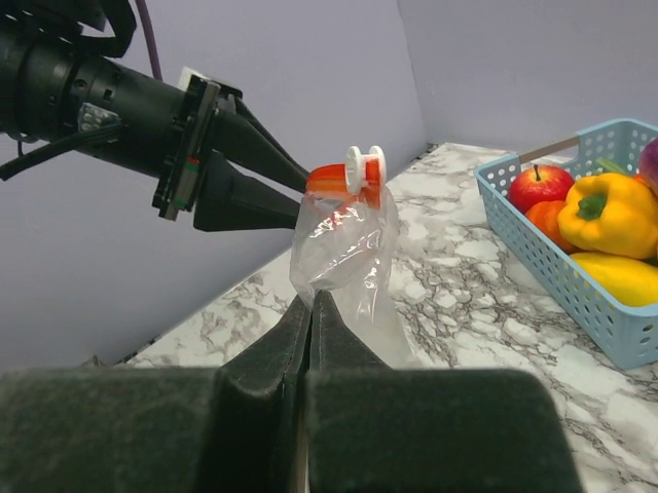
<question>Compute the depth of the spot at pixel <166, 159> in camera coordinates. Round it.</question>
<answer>It's roughly 22 centimetres from the lens.</answer>
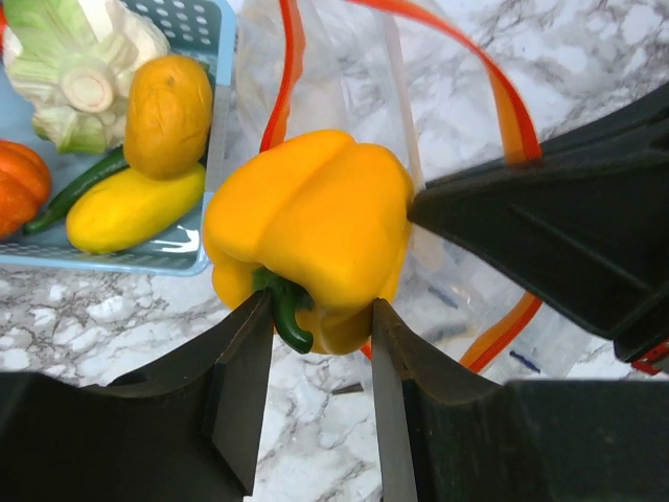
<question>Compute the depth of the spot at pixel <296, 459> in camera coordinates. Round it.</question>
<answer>It's roughly 41 centimetres from the lens.</answer>
